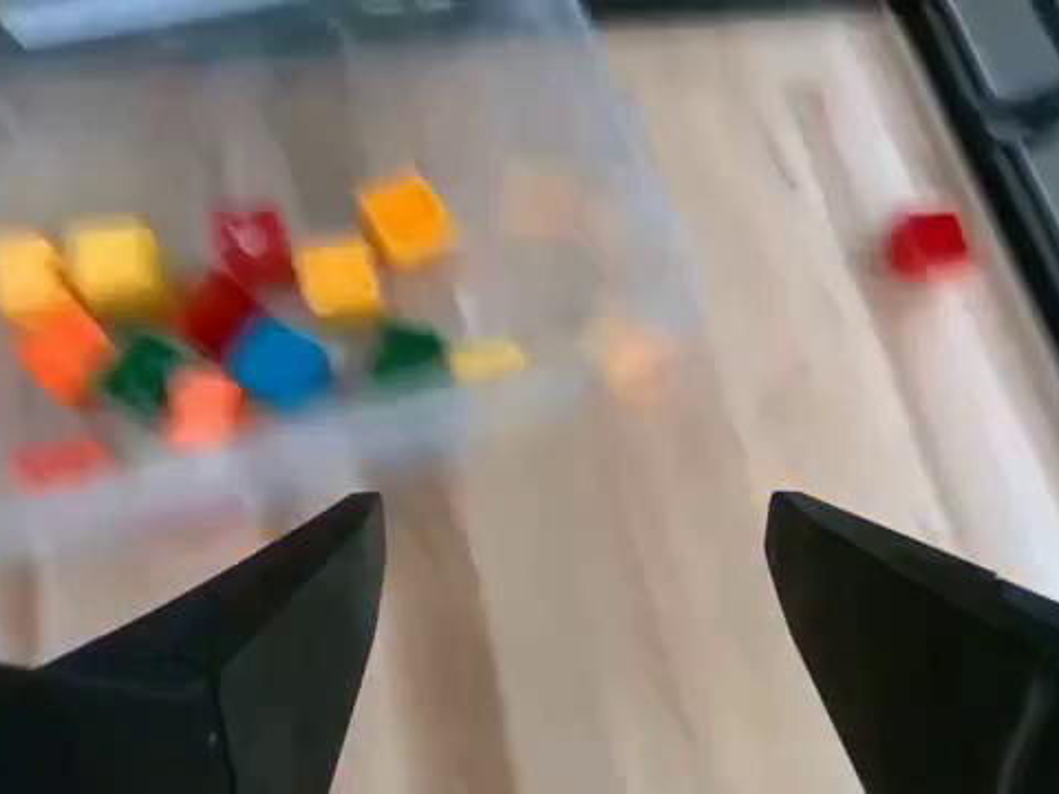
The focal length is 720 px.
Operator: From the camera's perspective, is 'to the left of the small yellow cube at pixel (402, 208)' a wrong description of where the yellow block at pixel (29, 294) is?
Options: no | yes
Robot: no
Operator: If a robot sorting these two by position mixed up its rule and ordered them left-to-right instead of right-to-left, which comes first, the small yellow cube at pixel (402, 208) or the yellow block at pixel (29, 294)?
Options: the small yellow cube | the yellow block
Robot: the yellow block
